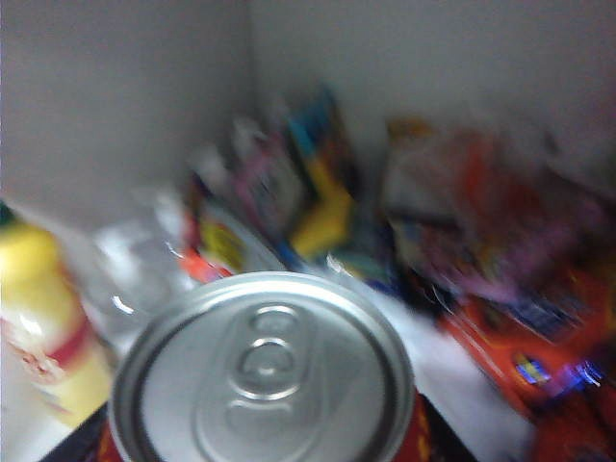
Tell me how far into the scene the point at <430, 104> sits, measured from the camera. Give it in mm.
638 millimeters
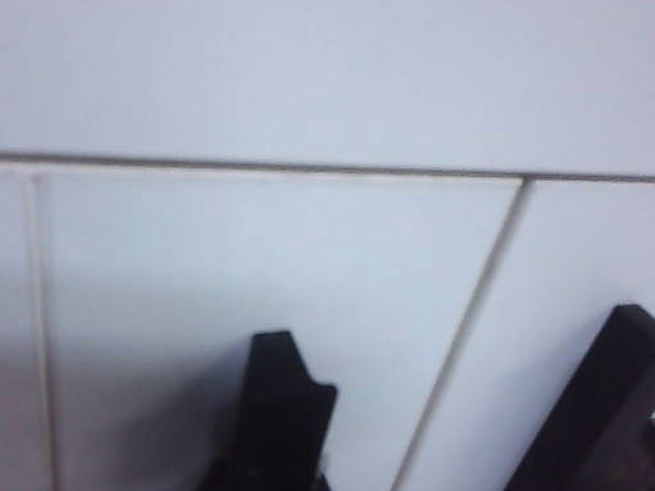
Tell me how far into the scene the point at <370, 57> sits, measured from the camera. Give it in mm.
79 millimeters
